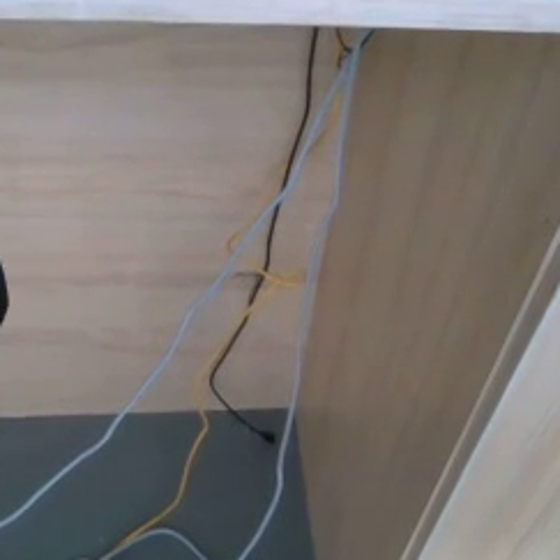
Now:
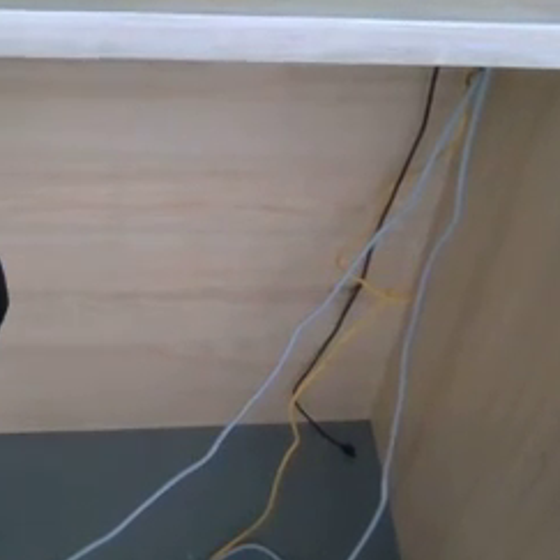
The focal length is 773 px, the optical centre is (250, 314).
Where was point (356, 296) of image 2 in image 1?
[261, 281]
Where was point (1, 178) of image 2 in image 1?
out of view
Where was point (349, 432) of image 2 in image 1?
[267, 419]
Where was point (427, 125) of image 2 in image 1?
[312, 107]
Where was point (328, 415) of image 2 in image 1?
[247, 403]
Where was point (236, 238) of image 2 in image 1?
[133, 221]
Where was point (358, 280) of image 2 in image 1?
[262, 264]
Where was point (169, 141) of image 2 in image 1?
[54, 123]
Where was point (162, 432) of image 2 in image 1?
[84, 417]
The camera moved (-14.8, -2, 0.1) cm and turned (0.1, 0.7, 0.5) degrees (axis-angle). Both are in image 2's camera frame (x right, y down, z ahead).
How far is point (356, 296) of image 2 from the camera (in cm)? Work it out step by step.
Same point in image 1: (261, 281)
Lens distortion: small
Without the rotation = (261, 281) rotated by (-0.1, -0.7, -0.5) degrees = (251, 282)
Shift in x = 251 - 356 = -105 px
Pixels from centre = 251 - 250 = 1 px
Depth = (focal length * move right - pixels from centre * move ahead) / shift = (773 * (-14.8) - 1 * 0.1) / (-105) = (-11440.4 - 0.1) / (-105) = -11440.5 / (-105) = 109.0 cm
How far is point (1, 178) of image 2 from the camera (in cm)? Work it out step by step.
Same point in image 1: out of view, so can't triangulate
Depth ~ 90.9 cm
